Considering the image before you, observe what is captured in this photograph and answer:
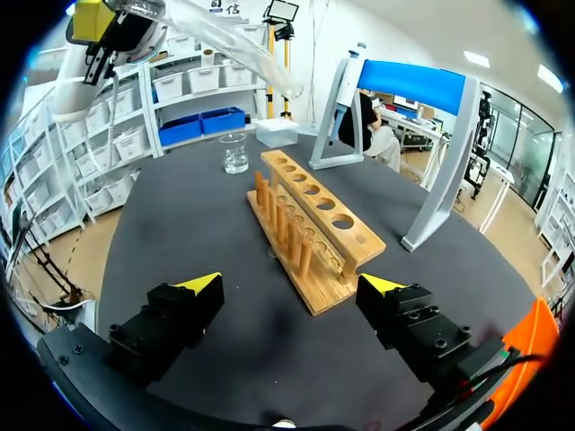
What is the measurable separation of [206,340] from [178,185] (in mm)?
365

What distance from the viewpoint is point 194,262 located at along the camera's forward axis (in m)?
0.233

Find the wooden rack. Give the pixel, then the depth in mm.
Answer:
[314, 233], 261 mm

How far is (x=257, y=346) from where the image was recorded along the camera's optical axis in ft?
0.502

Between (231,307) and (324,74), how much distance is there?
2.902m

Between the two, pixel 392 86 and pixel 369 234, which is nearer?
pixel 369 234

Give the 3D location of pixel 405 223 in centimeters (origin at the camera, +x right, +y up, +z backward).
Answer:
(20.4, -2.4, -29.4)

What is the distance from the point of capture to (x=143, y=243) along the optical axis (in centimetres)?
25.1

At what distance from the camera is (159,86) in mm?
1100

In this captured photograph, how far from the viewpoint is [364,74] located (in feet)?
0.903

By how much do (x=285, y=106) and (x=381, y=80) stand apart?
6.138 feet

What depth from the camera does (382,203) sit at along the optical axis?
0.340 meters

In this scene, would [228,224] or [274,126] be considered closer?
[228,224]

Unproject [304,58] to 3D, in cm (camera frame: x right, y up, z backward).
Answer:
(16.8, 198.8, -191.3)

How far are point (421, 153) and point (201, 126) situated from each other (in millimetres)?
3651

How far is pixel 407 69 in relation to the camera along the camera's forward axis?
197 mm

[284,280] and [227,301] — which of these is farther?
[284,280]

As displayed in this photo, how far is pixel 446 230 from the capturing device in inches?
10.76
